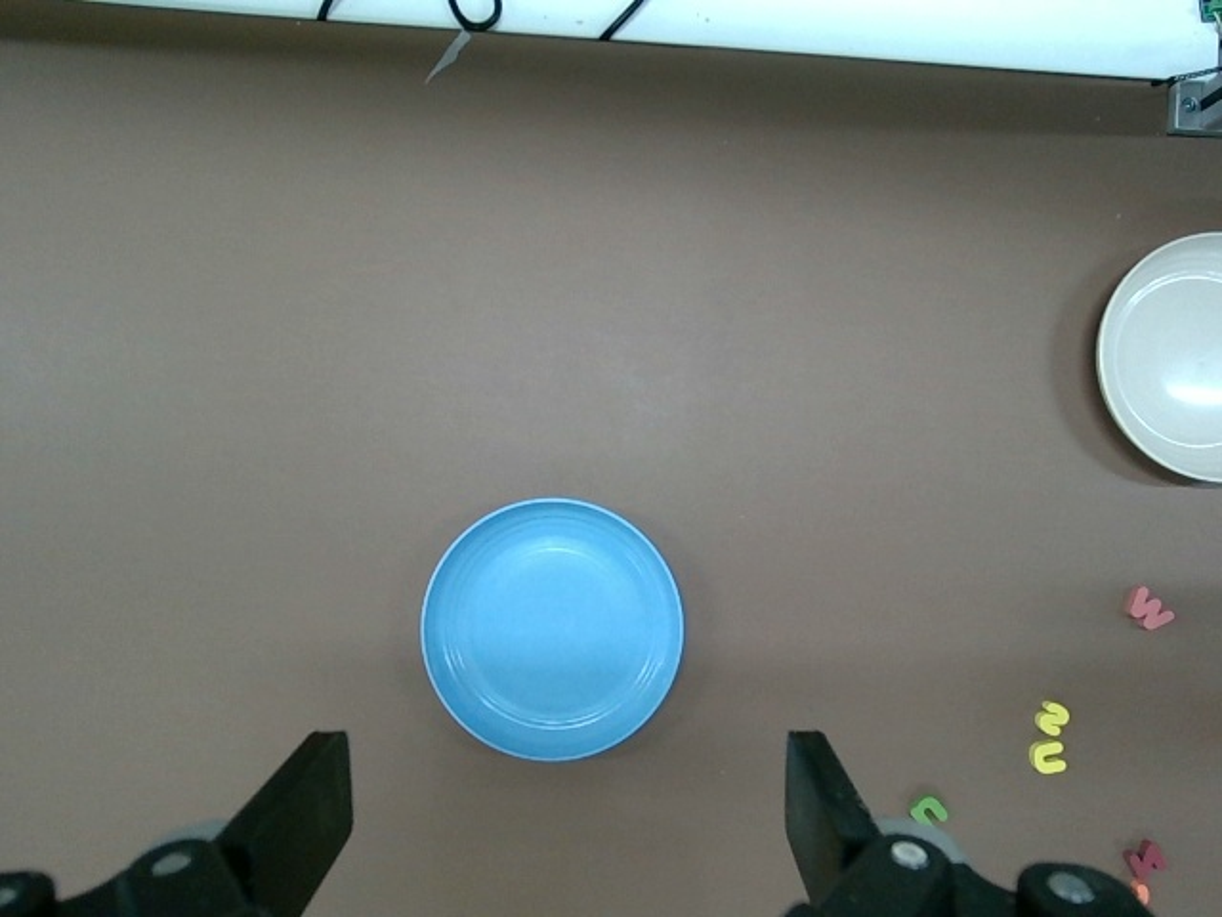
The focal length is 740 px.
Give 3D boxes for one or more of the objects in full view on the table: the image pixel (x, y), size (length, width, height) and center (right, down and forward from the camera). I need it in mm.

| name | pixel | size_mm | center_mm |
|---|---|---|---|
| blue plate | [552, 629] | [194, 193, 17] | [-45, 130, 571] |

